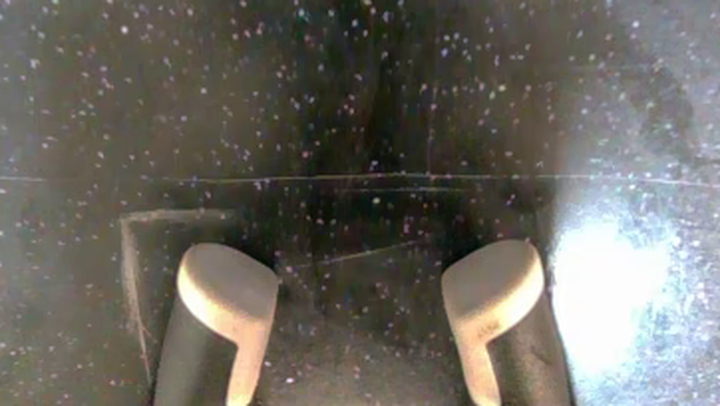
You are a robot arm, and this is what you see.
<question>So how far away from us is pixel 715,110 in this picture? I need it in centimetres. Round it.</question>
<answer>8cm</answer>
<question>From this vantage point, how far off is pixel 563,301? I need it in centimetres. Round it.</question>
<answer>9cm</answer>
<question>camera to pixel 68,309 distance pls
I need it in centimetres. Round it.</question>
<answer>9cm</answer>
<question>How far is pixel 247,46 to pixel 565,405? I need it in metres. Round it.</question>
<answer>0.06m</answer>
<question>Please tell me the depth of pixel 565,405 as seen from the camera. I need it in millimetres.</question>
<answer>77mm</answer>
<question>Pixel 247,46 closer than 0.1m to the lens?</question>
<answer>Yep</answer>
